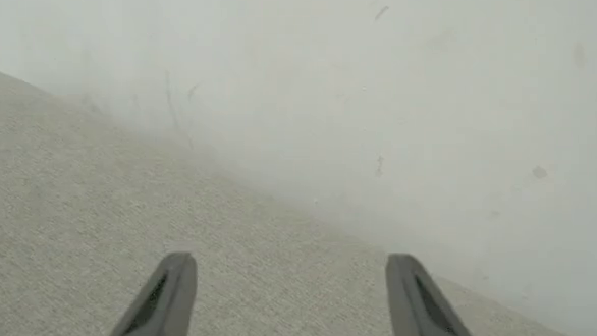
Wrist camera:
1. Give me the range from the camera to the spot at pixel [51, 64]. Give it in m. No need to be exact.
0.68
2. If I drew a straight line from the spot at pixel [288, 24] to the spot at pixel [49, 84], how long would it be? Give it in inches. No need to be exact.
17
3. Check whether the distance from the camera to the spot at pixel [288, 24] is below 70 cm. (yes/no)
Yes.
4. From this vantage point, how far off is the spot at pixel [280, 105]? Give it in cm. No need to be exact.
48
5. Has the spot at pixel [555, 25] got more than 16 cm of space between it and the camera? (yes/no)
Yes.
